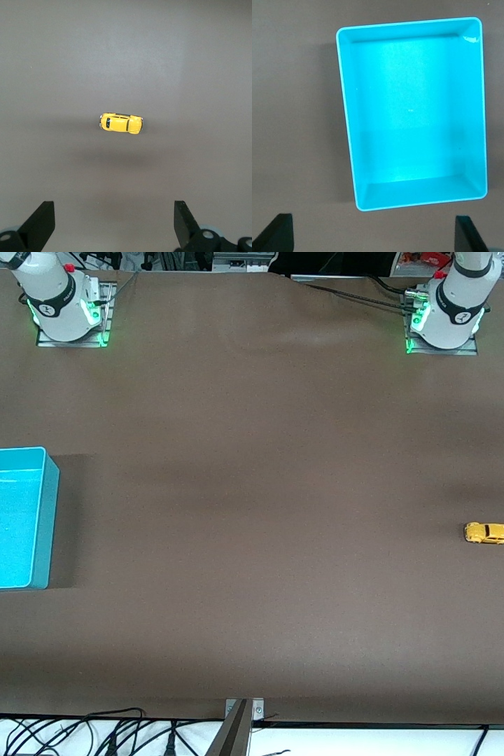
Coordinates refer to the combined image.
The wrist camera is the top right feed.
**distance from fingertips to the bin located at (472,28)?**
About 393 mm from the bin located at (472,28).

